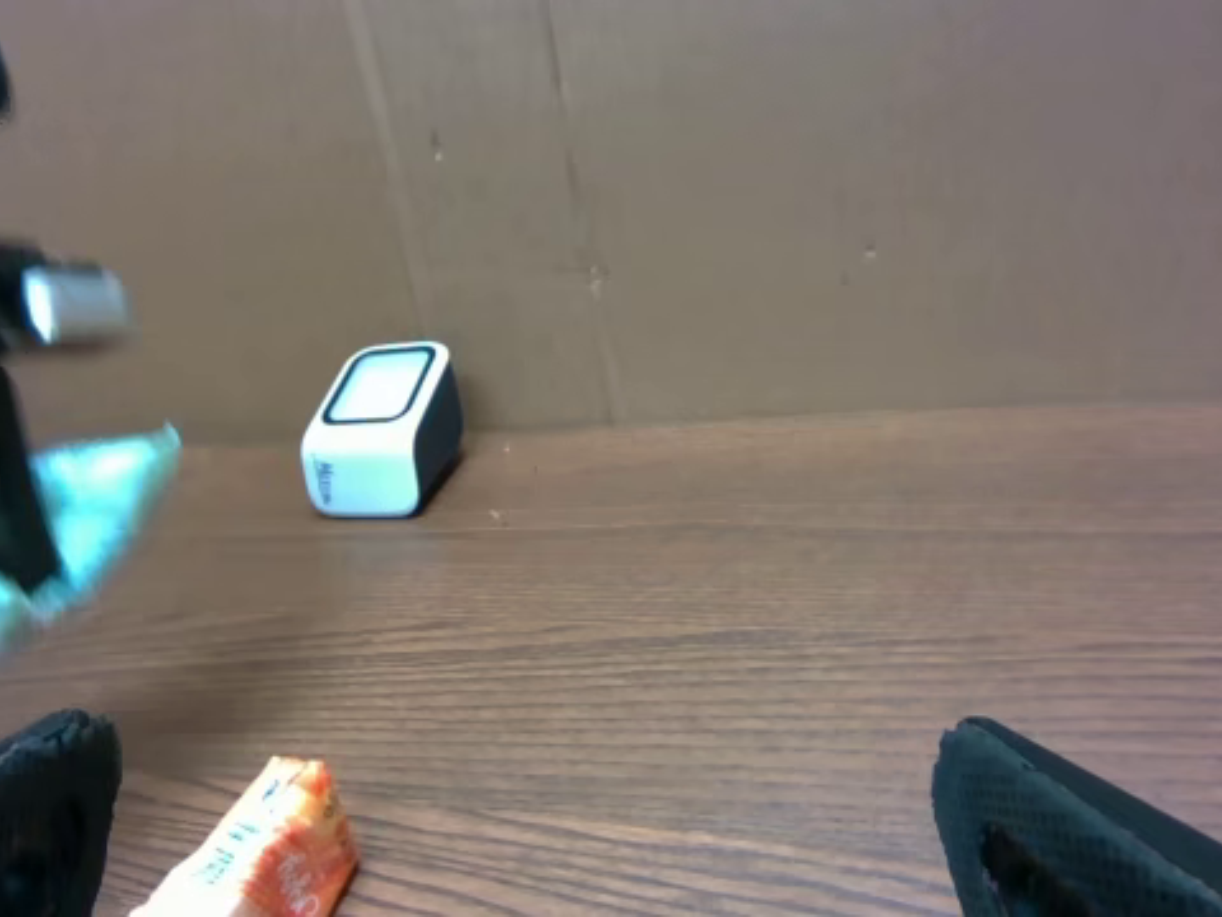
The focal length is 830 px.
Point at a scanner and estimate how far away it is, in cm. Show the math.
Location: (383, 426)
Edges: (306, 430), (462, 430)
Apparent span = 462 - 306 = 156 px
Physical span ~ 11.4 cm
Depth = focal length * physical span / apparent span = 830 * 11.4 / 156 = 60.7 cm
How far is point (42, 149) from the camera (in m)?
0.71
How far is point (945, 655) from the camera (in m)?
0.36
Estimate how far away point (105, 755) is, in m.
0.09
